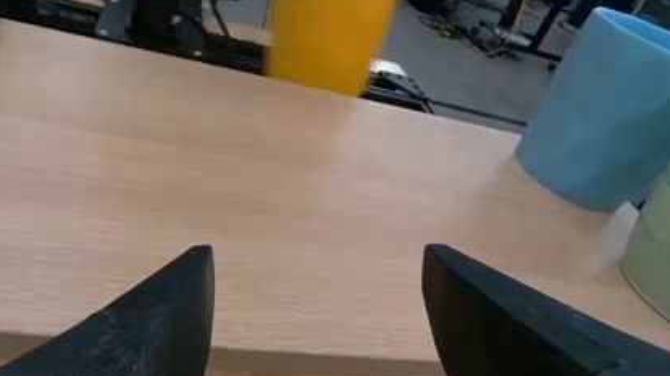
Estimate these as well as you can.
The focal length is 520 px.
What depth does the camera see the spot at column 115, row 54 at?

Its depth is about 26.9 cm.

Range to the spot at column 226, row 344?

Its depth is about 15.5 cm.

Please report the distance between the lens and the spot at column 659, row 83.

The camera is 27.7 cm from the spot at column 659, row 83.

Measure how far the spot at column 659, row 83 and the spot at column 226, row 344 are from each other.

About 25.0 cm apart.

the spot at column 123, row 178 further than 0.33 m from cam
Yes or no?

No.

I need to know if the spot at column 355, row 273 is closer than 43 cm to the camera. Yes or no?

Yes.

